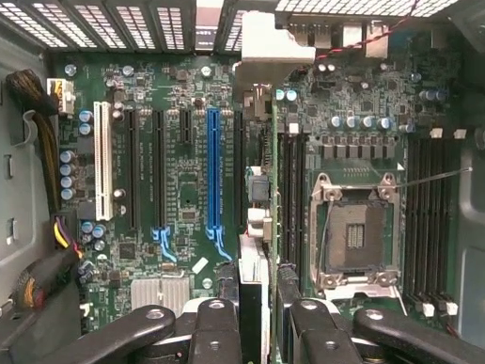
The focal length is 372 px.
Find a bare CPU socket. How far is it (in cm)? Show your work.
Pixel: (353, 231)
Edge pixels: (355, 202), (355, 270)
Size in the image = 270 − 202 = 68 px
Real size ≈ 5.6 cm
Distance from the camera = focal length × real size / size in the image = 372 × 5.6 / 68 = 30.6 cm
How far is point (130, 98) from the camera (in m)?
0.28
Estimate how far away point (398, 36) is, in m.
0.29
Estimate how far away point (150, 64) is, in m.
0.28
